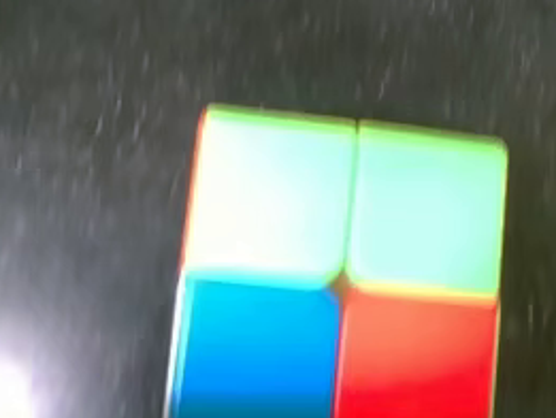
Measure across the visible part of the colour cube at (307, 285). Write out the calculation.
Actual size ≈ 5.0 cm
Endpoints: (181, 273), (497, 305)
Size in pixels = √((497 − 181)² + (305 − 273)²) = 318 px
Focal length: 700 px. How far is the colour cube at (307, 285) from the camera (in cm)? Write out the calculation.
Distance from the camera = focal length × actual size / size in pixels = 700 × 5.0 / 318 = 11.0 cm
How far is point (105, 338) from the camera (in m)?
0.154
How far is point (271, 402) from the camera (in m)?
0.105
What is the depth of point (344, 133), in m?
0.113
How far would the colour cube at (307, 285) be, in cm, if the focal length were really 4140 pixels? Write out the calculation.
Distance from the camera = focal length × actual size / size in pixels = 4140 × 5.0 / 318 = 65.1 cm
